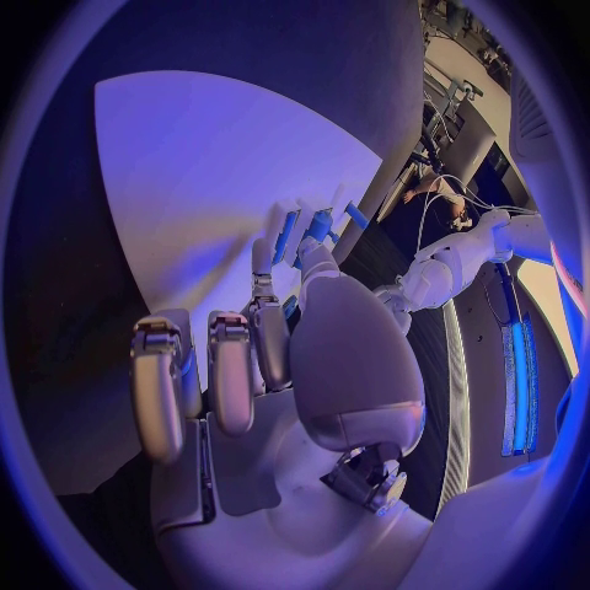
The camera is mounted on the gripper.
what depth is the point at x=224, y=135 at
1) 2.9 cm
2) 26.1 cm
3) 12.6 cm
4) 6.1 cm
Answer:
4
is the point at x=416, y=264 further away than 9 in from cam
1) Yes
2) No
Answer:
1
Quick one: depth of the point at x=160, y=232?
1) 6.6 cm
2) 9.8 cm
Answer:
1
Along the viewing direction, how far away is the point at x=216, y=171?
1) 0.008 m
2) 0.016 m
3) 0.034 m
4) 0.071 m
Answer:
4
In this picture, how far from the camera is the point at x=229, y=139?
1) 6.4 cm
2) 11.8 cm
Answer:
1
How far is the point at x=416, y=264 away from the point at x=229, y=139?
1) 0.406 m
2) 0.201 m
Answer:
1
